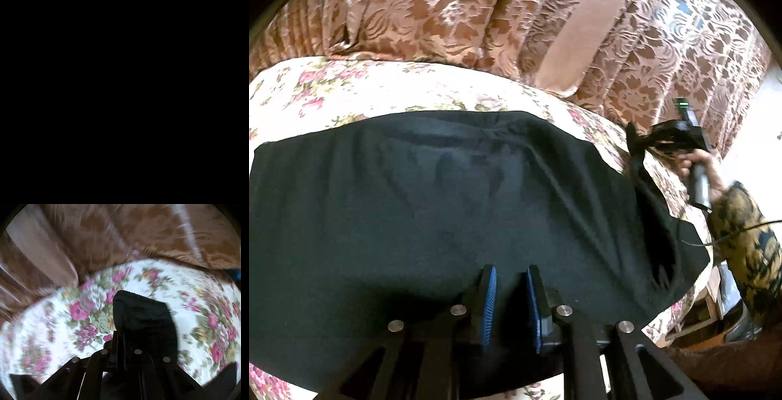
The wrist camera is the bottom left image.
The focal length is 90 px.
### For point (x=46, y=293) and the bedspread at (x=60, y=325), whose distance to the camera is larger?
point (x=46, y=293)

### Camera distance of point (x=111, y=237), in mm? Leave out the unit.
197

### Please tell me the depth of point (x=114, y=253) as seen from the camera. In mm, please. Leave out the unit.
258

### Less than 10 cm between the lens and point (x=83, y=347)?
no

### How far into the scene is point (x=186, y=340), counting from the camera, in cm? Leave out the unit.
15.5

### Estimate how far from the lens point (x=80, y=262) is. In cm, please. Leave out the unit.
24.5

